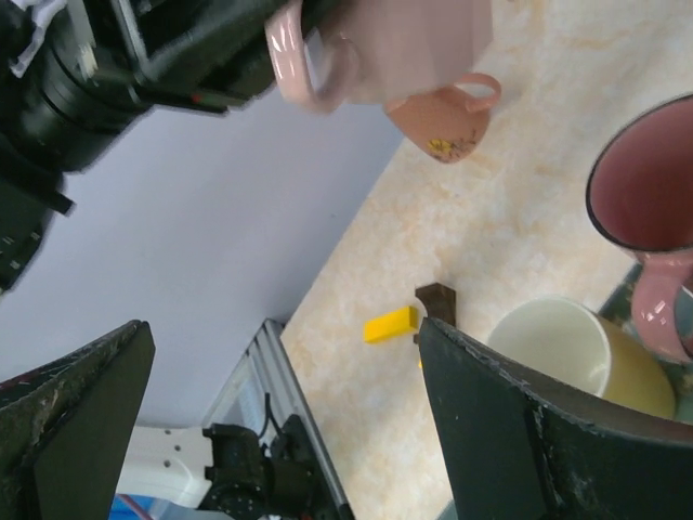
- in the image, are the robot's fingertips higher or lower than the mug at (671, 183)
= lower
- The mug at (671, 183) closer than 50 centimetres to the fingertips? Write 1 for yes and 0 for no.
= 1
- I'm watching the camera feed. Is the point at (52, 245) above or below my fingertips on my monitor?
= above
